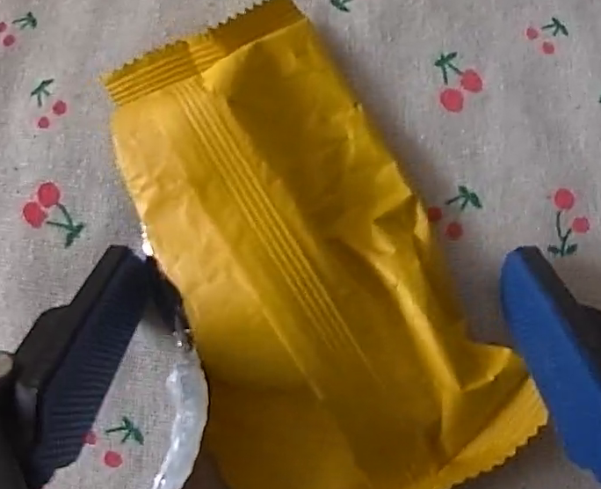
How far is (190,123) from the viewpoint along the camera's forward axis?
11.0cm

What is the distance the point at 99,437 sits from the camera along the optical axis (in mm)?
115

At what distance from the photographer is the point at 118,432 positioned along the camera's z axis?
115mm

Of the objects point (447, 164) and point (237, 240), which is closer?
point (237, 240)

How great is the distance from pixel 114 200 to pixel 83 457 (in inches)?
2.48

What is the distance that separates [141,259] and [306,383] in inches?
1.67

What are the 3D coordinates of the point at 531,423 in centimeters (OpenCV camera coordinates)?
(4.6, 3.9, 10.0)

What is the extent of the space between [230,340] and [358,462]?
0.115 ft

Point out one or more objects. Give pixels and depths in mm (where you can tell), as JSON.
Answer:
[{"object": "yellow wrapper", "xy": [309, 292], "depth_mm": 103}, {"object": "torn foil strip", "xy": [160, 477]}]

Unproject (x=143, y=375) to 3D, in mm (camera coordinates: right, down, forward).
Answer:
(-35, 31, 118)

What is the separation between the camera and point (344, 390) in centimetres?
10.1

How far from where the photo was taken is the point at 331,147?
0.381 ft

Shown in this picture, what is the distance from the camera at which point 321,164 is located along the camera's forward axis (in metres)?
0.114

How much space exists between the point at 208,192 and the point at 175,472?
0.188 feet

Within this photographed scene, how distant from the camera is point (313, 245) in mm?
106

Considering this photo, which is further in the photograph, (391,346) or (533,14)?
(533,14)

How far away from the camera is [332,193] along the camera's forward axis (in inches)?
4.43
